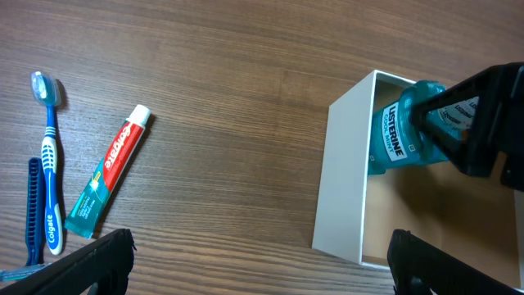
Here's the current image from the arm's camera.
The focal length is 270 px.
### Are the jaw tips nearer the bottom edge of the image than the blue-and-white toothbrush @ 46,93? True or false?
True.

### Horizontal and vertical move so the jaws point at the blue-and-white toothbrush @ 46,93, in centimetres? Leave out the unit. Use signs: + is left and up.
(22.5, 0.3)

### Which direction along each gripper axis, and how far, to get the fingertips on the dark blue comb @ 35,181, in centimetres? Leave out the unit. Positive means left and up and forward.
(22.5, -7.3, 14.9)

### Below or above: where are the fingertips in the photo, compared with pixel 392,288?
Above.

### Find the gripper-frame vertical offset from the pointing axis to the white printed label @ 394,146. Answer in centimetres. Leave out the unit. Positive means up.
-3.5

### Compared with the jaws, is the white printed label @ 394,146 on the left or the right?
right

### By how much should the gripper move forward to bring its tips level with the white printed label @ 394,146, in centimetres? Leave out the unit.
15.3

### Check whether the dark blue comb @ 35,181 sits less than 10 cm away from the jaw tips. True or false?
False.

